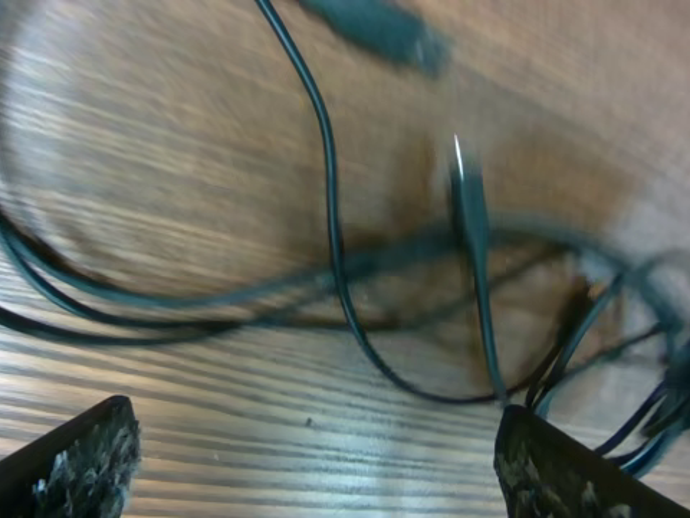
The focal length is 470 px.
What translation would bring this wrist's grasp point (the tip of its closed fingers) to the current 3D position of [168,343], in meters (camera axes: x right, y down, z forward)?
(-0.053, -0.006, 0.057)

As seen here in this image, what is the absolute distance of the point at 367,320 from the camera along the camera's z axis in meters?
0.177

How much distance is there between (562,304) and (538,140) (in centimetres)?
7.5

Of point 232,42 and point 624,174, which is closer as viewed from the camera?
point 232,42

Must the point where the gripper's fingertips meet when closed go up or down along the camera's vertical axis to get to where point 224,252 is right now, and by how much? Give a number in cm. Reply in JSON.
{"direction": "up", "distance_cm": 3.6}

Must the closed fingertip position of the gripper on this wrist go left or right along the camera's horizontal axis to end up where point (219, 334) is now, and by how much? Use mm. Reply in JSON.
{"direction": "left", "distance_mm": 38}

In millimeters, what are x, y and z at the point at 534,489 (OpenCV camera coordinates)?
(33, 40, 82)

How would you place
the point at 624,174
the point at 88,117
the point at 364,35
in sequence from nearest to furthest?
the point at 88,117, the point at 364,35, the point at 624,174

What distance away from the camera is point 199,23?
130mm

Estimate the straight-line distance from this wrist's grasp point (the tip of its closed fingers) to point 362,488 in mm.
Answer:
124

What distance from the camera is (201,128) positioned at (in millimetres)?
138

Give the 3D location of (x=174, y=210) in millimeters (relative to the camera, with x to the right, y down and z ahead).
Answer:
(-53, -15, 141)

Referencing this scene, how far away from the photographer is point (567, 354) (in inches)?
8.74

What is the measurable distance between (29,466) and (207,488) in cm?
12.6

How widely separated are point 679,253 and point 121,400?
0.251 metres

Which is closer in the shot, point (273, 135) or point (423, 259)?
point (273, 135)

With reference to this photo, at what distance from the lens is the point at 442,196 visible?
0.174m

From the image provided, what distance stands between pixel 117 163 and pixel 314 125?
6.1 centimetres

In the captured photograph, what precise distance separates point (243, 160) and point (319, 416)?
10.2 centimetres

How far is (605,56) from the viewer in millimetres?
184

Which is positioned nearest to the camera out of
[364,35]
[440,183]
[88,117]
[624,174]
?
[88,117]

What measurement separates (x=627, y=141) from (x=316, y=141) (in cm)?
13.6

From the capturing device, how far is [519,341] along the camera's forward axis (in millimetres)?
209

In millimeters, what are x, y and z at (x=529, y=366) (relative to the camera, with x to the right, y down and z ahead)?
(84, 49, 215)

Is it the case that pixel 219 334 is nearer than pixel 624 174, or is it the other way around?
pixel 219 334

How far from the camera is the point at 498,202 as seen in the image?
0.604ft

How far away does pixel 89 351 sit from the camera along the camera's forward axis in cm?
14.4
